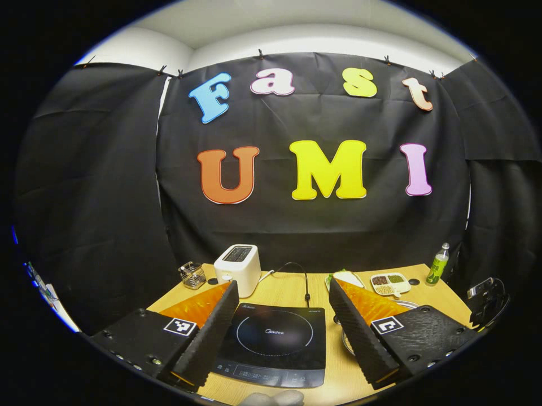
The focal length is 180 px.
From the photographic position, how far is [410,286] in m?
0.442

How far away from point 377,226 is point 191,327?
846 mm

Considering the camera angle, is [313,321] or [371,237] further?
[371,237]

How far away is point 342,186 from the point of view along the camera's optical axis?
0.754 metres

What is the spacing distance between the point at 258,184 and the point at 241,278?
465 mm

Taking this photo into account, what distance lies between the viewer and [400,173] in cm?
67.2

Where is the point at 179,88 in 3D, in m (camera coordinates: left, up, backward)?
(0.606, 0.824, -0.804)

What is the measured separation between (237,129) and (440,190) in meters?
1.096

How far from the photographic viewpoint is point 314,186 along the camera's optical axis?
2.555ft

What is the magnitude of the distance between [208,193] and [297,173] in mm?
434

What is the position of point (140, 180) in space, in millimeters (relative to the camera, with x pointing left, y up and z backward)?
(646, 126, -712)

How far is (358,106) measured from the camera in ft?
2.267

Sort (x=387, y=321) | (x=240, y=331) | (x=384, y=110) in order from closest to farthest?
(x=387, y=321) < (x=240, y=331) < (x=384, y=110)

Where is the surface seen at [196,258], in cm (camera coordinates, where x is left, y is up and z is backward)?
(41.2, -33.8, -87.8)

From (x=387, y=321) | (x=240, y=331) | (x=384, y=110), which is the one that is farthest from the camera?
(x=384, y=110)

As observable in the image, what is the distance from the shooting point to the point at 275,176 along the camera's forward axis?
0.797 meters

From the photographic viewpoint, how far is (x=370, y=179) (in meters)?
0.725

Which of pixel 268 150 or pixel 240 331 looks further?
pixel 268 150

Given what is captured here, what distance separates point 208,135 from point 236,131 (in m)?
0.154

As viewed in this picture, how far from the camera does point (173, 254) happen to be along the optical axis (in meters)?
0.857

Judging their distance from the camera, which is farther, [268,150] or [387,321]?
[268,150]

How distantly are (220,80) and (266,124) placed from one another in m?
0.468

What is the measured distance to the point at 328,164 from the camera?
2.479ft
